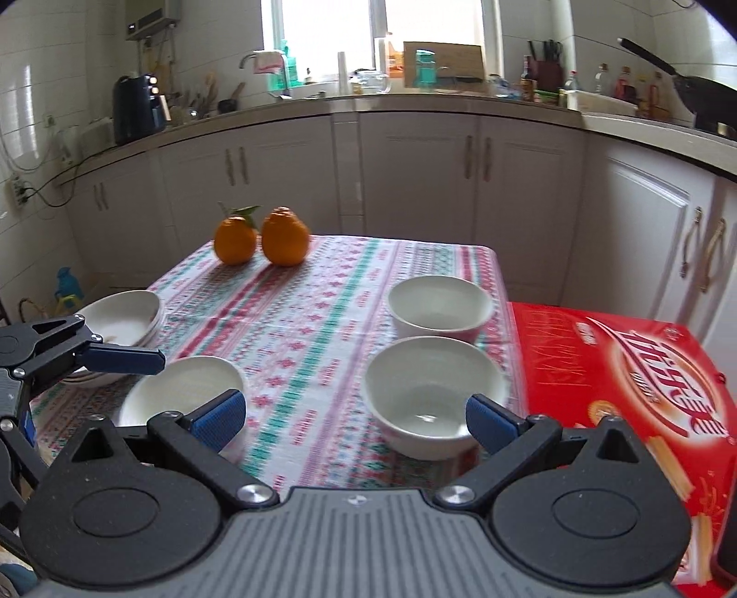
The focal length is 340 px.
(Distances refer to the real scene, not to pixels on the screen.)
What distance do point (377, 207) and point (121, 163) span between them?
1173 mm

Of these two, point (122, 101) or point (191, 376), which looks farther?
point (122, 101)

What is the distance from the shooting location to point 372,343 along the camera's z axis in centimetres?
37.0

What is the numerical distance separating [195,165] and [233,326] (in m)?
1.052

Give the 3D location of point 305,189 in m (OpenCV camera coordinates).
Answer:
(-0.178, -0.443, 1.133)

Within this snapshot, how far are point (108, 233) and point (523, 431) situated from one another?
1921mm

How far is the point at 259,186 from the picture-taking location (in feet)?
3.778

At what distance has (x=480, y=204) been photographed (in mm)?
1043

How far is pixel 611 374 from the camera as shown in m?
0.304

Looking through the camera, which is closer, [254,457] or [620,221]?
[254,457]

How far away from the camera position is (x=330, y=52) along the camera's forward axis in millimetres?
1286

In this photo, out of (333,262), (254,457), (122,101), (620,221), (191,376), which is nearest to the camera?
(254,457)

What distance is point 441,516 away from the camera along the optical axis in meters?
0.049

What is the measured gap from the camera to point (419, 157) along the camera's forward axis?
100.1 centimetres

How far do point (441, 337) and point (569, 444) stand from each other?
21.0 centimetres

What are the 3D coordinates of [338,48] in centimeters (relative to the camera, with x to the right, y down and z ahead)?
(-8.6, -127.8, 127.2)

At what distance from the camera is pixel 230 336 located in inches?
15.44

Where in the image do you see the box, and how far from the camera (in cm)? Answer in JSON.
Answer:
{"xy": [606, 368], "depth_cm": 31.4}
